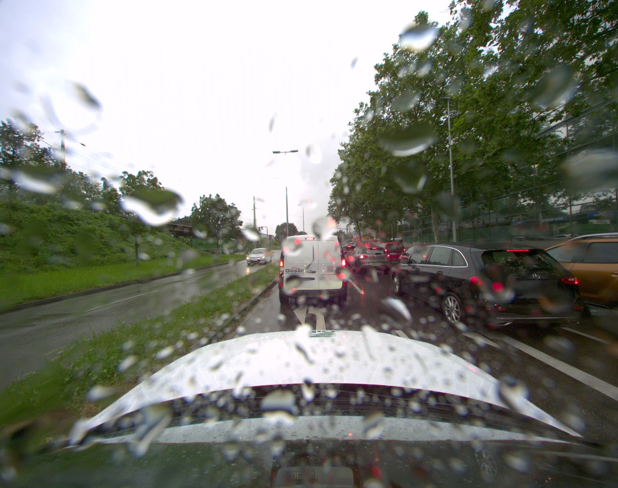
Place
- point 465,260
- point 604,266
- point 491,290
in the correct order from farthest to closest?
point 604,266, point 465,260, point 491,290

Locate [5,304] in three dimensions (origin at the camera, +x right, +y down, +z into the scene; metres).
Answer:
(-9.69, 1.92, 7.27)

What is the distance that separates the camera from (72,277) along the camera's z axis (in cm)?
1268

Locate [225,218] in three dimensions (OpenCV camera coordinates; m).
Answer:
(-12.04, -3.19, 31.54)

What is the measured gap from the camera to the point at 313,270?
558 centimetres

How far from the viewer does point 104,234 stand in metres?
22.7

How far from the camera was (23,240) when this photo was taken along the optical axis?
16.0m

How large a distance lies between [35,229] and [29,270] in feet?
21.2

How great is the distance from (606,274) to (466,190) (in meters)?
13.1

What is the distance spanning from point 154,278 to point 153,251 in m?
14.4

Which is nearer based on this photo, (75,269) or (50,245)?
(75,269)

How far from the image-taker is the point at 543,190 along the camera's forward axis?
87.8 ft

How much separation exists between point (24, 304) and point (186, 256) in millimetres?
21905

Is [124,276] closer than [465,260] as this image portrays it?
No

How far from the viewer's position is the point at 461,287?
3.98 m

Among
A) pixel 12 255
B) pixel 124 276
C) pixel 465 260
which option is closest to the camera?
pixel 465 260

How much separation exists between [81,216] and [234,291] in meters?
28.7

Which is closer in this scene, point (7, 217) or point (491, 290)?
point (491, 290)

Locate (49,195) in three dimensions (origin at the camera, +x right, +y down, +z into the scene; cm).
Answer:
(-6335, -1121, 5548)

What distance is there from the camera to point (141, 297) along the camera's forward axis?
26.9 feet

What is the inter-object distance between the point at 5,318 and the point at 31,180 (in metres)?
14.4

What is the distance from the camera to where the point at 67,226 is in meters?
20.6

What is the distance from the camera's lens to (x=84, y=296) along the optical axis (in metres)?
9.30
